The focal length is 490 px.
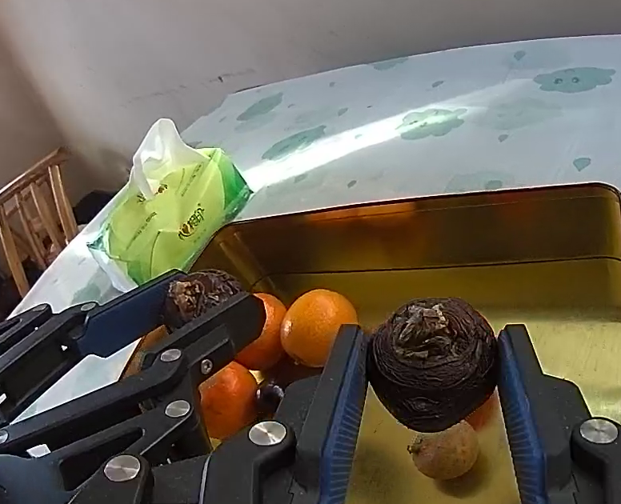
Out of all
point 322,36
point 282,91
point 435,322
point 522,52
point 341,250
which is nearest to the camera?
point 435,322

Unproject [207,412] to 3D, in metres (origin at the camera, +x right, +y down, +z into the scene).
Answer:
(-0.053, 0.078, 0.231)

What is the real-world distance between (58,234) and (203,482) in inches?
52.87

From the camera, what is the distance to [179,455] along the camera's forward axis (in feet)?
0.39

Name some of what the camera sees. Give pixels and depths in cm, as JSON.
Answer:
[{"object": "longan", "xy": [447, 450], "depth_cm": 16.4}]

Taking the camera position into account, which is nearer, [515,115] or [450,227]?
[450,227]

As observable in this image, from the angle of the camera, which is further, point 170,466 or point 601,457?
point 170,466

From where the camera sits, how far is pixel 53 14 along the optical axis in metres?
1.48

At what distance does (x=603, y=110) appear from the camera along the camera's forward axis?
0.29 m

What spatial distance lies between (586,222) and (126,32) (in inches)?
51.79

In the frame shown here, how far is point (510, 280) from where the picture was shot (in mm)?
229

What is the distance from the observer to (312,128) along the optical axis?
48.7 cm

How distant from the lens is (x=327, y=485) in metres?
0.08

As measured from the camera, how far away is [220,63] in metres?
1.01

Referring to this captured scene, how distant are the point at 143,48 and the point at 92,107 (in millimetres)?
769

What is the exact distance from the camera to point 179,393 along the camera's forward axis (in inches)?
5.33

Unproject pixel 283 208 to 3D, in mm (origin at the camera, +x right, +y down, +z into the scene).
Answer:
(-22, -35, 397)

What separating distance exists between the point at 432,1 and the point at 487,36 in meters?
0.09
